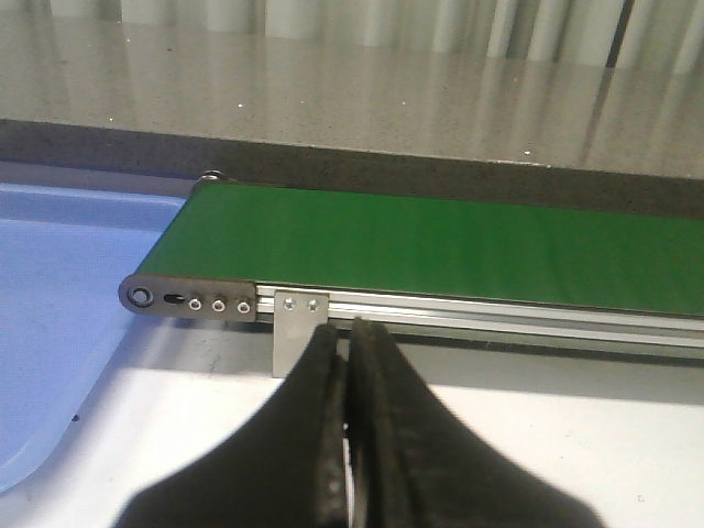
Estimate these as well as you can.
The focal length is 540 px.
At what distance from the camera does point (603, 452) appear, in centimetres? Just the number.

32.5

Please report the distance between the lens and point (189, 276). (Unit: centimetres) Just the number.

32.9

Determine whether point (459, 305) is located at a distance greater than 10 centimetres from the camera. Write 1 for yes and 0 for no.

1

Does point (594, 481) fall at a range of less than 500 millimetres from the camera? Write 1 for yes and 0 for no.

1

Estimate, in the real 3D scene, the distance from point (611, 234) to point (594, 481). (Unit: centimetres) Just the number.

19.3

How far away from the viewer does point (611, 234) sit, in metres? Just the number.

0.424

